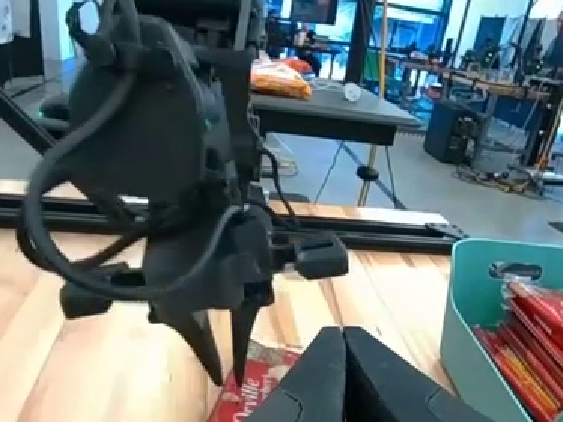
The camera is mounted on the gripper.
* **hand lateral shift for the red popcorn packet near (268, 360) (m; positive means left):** 0.040
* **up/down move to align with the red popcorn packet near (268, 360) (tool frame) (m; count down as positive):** 0.187
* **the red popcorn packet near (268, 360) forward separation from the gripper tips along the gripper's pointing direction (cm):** 28.9
